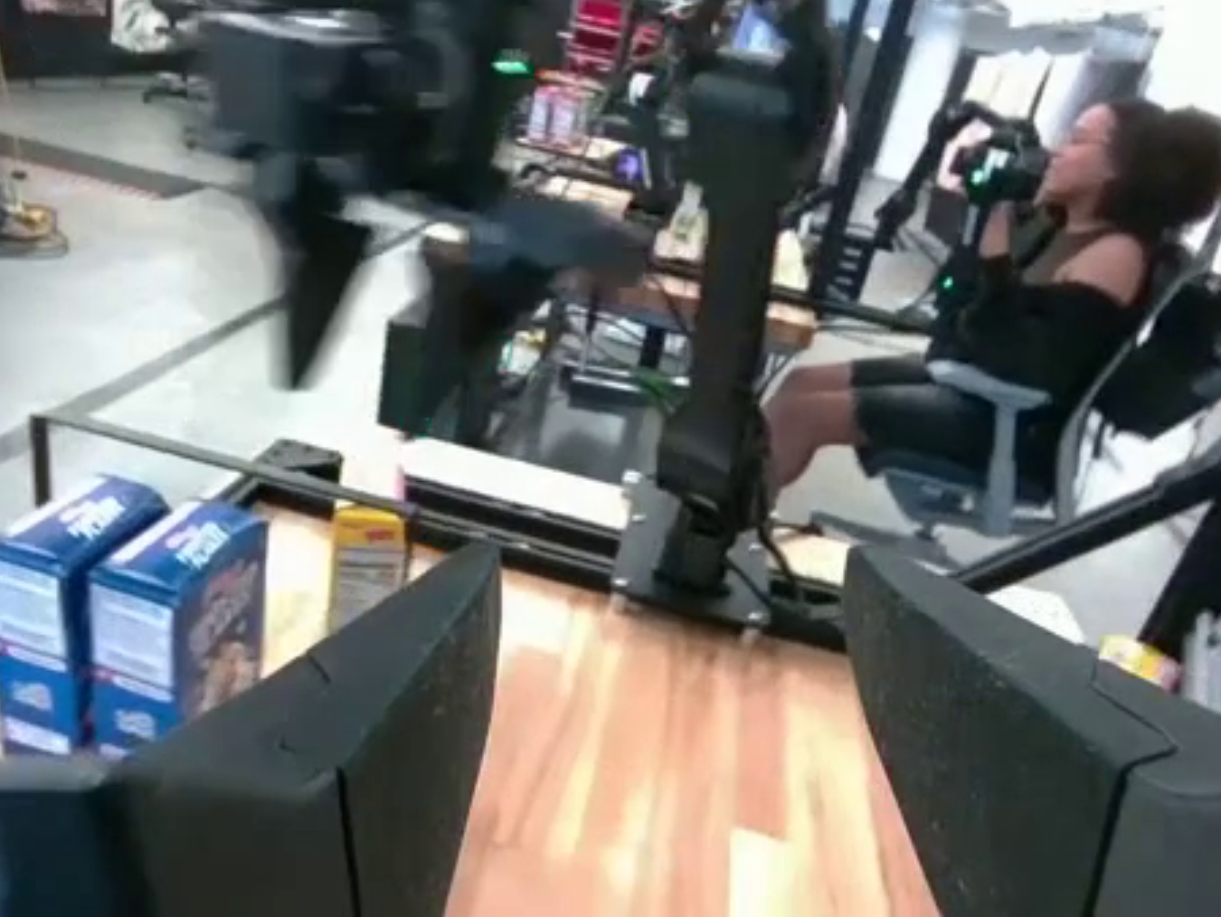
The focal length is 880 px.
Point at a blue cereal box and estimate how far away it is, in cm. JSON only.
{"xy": [42, 554], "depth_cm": 36.1}
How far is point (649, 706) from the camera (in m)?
0.60
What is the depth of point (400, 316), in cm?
225.1
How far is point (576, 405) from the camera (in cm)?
288.9
